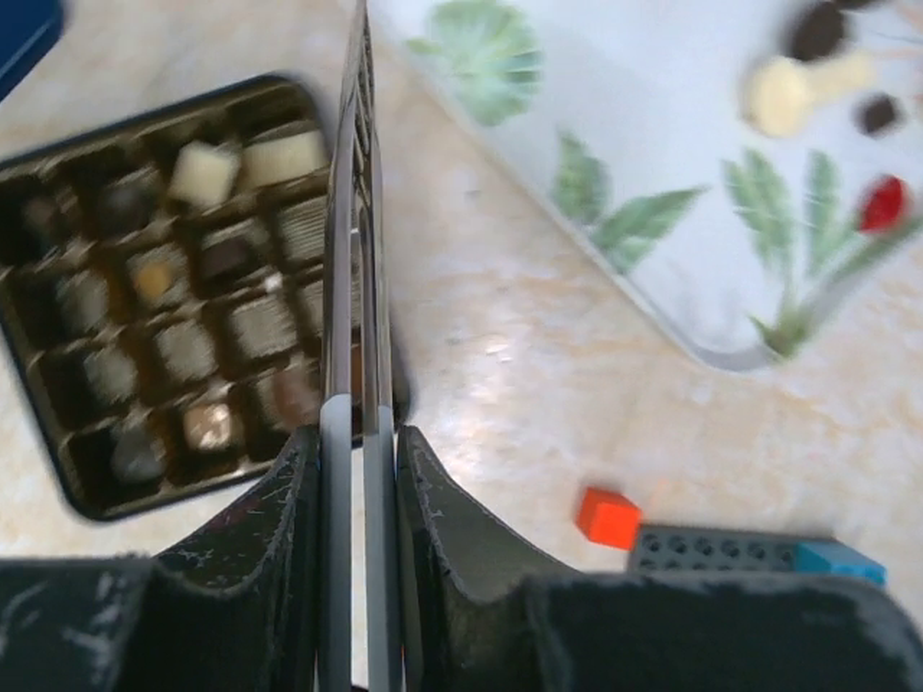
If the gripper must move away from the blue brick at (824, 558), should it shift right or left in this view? left
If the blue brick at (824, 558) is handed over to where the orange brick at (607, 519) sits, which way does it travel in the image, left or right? left
